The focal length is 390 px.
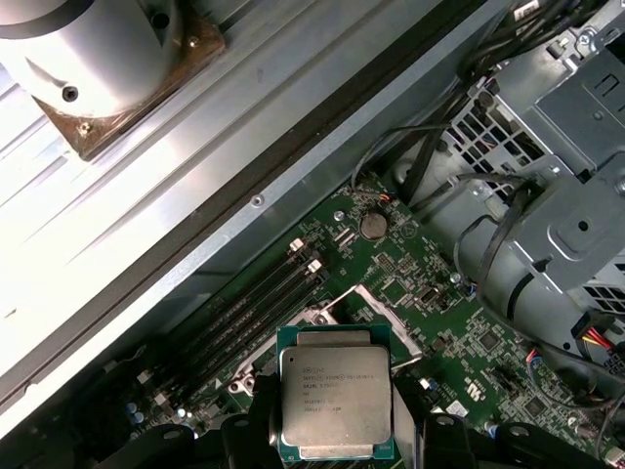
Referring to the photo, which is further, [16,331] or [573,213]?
[16,331]

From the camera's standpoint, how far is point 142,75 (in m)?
0.30

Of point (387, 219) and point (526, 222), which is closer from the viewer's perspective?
point (526, 222)

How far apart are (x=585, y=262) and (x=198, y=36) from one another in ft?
1.08

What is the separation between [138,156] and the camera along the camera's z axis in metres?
0.33

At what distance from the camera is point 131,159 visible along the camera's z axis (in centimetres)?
32.7

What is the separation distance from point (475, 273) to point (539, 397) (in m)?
0.10

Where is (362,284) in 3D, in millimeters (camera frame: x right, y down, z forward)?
(38, 34, 296)

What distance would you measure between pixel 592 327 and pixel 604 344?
12 mm

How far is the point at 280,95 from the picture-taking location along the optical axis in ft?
1.08

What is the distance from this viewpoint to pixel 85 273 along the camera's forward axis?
0.32 meters

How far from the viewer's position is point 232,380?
29.2cm

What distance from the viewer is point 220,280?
0.28 m

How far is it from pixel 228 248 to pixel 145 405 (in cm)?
16.6

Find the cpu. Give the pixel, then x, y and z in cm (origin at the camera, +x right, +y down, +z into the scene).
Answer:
(337,403), at (0.9, 6.2, 14.5)

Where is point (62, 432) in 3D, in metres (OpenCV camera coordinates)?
(-0.163, 0.125, 0.248)

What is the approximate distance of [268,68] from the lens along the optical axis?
0.33m
